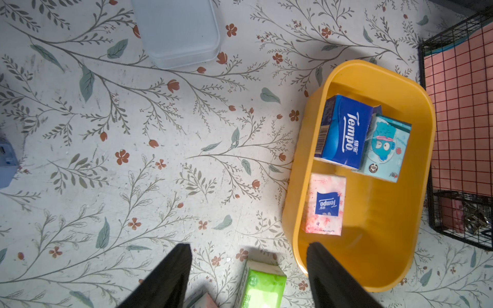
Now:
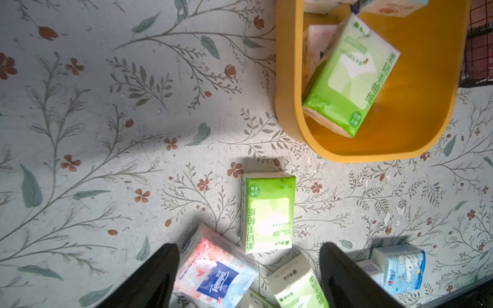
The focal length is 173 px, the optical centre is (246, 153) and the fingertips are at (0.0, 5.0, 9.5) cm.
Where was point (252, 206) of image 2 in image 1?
[248, 293]
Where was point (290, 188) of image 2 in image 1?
[281, 285]
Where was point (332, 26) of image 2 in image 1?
[327, 177]
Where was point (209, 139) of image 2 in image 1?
[229, 228]
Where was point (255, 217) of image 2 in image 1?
[249, 303]
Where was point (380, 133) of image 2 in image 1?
[359, 258]
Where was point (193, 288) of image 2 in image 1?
out of view
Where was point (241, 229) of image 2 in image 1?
[235, 306]
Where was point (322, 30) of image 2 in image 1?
[320, 178]
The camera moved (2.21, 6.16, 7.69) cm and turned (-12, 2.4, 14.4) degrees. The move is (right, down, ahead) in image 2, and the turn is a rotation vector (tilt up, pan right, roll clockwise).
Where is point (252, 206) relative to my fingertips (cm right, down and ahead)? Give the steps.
Match in image 1: (248, 293)
Lens distortion: small, but non-square pixels can throw off triangulation
Depth ≈ 16.4 cm
Right of the camera ≈ 0.6 cm
Down from the camera ≈ 4.7 cm
Offset = (right, down, depth) − fingertips = (0.6, 4.7, 16.4) − (0.0, 5.0, 9.5) = (0.6, -0.3, 6.9) cm
Between the fingers? no
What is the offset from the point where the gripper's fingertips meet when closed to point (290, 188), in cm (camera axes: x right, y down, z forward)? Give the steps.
Match in image 1: (281, 285)
Lens distortion: small, but non-square pixels can throw off triangulation
Depth ≈ 17.1 cm
Right of the camera ≈ 4.4 cm
Down from the camera ≈ 3.2 cm
Offset = (right, down, depth) − fingertips = (4.4, 3.2, 17.1) − (0.0, 5.0, 9.5) = (4.4, -1.8, 7.6) cm
Between the fingers? no
